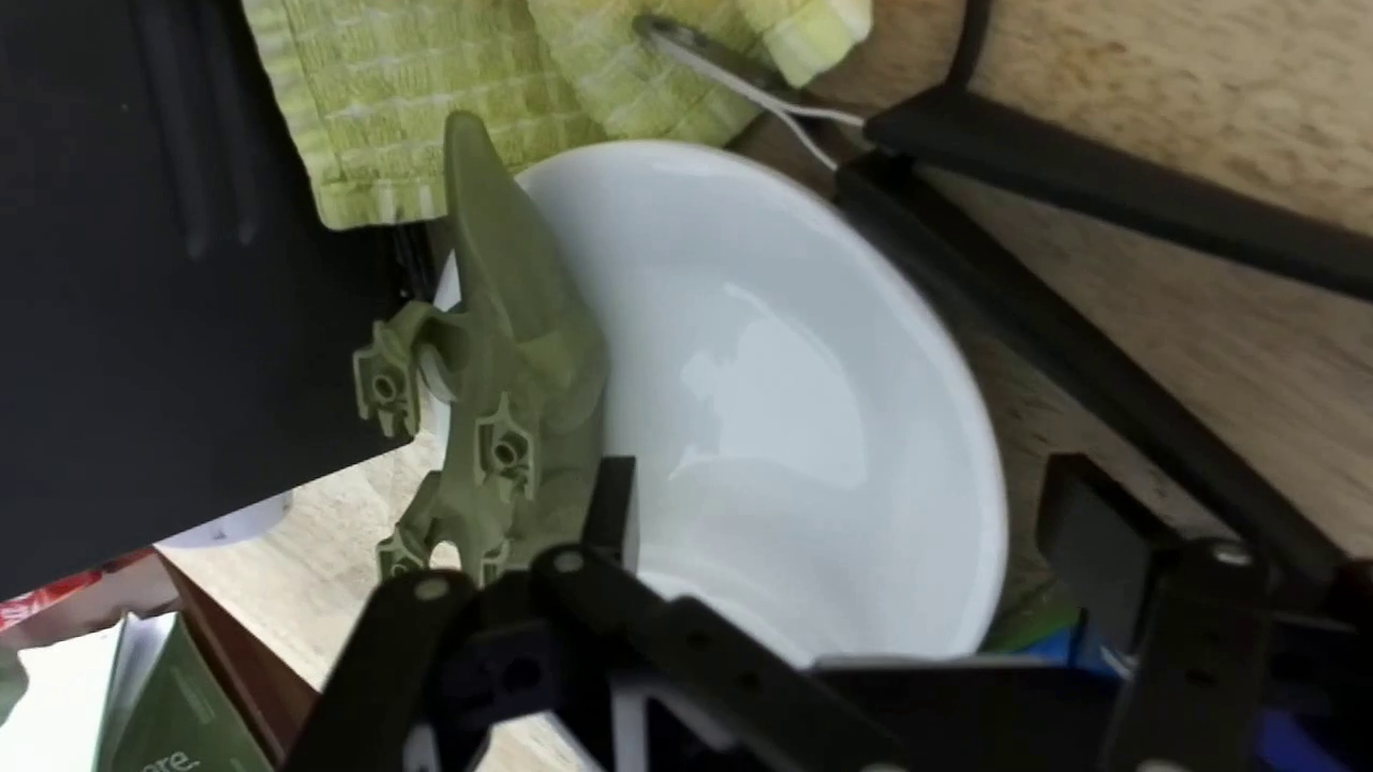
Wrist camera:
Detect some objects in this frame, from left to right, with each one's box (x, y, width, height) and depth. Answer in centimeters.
green book: [102, 613, 169, 159], 92.8 cm
yellow-green cloth: [242, 0, 629, 228], 17.4 cm
green plastic part: [354, 113, 254, 472], 18.4 cm
white bowl: [519, 142, 488, 524], 19.6 cm

